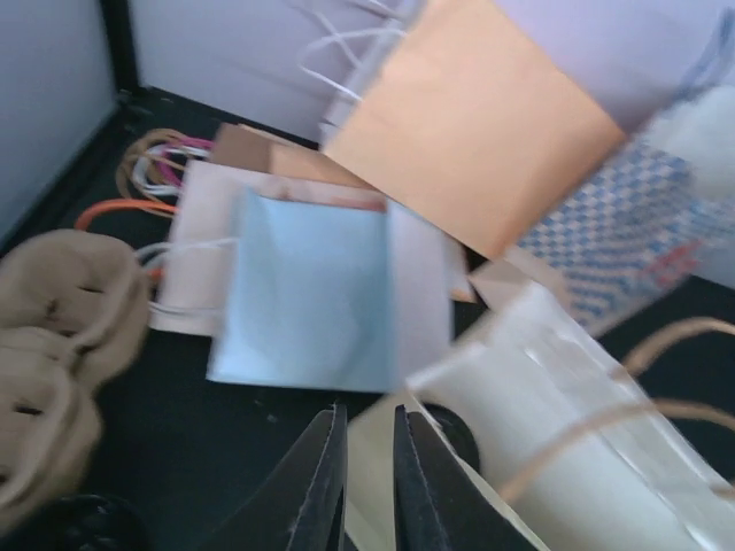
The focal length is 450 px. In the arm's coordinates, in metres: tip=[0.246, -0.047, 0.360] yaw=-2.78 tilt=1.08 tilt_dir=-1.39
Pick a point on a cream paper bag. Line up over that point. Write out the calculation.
Cream paper bag: pixel (467, 129)
Spot straight below the gripper: (244, 547)
Gap right in the picture ≈ 0.155 m
Gap up in the picture ≈ 0.372 m
Picture right, in the arm's axes = (cos(yaw), sin(yaw)) = (cos(-2.78), sin(-2.78)) = (-0.935, -0.354)
Picture up, in the arm's axes = (-sin(yaw), cos(yaw)) = (0.354, -0.935)
Move = gap right · picture right + gap up · picture up = 0.155 · (-0.935, -0.354) + 0.372 · (0.354, -0.935) = (-0.013, -0.403) m
Target = tip + move = (0.246, -0.047) + (-0.013, -0.403) = (0.233, -0.450) m
Distance to move = √((-0.013)² + (-0.403)²) = 0.403 m
Lined up already (within 0.02 m)? 0.403 ≥ 0.02, so no
